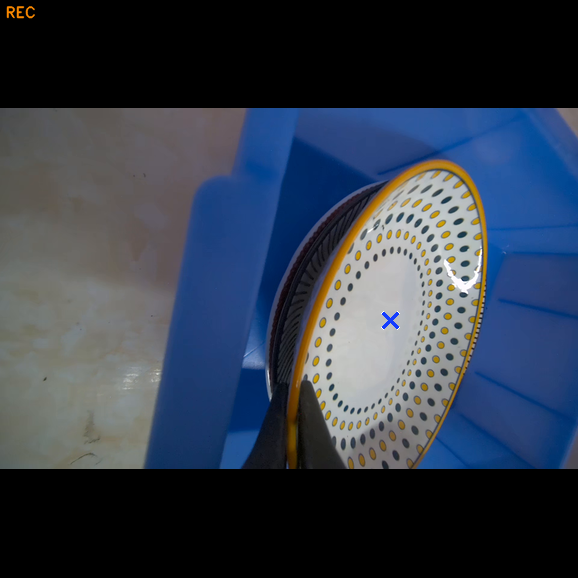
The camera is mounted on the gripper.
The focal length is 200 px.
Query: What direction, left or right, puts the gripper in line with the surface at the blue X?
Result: right
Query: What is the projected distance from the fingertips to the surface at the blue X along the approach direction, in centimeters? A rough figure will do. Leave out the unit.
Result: 8
